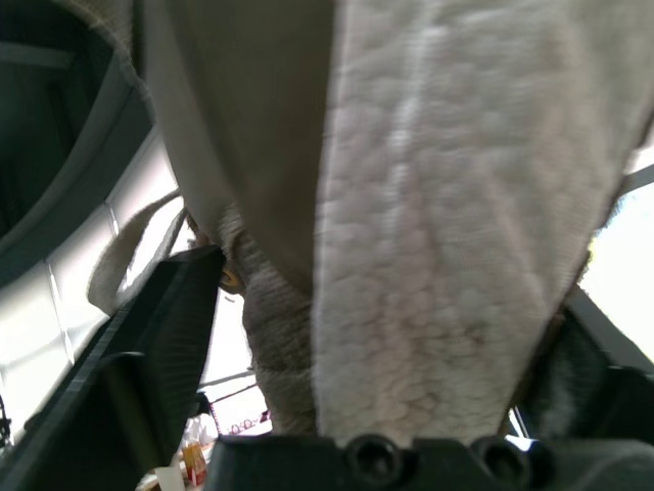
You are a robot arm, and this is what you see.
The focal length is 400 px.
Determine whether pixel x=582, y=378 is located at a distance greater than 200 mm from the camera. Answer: No.
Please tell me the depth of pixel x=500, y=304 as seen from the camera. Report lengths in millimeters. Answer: 65
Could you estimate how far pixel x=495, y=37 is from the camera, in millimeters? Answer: 66
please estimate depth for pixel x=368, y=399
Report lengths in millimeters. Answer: 71
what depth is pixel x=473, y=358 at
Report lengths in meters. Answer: 0.069
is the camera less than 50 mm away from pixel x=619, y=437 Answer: No.
